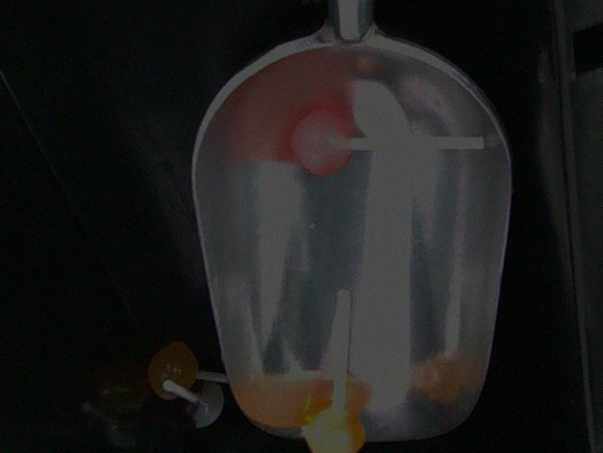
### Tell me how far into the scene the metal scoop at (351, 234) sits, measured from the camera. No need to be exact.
~12 centimeters.

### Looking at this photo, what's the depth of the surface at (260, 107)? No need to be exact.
~10 centimeters.

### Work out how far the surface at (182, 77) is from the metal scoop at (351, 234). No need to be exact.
~6 centimeters.

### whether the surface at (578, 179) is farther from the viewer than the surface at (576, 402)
No.

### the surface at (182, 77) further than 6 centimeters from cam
Yes.

